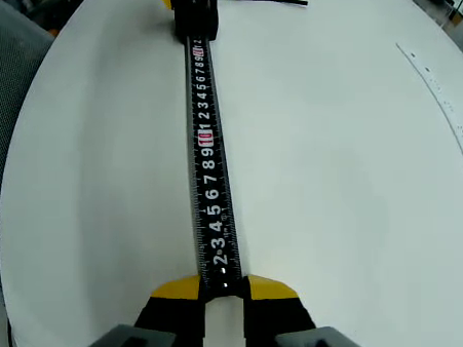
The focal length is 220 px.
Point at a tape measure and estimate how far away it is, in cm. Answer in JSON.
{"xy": [216, 236], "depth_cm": 11.6}
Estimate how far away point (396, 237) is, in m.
0.128
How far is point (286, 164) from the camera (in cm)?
15.0
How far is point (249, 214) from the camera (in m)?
0.138
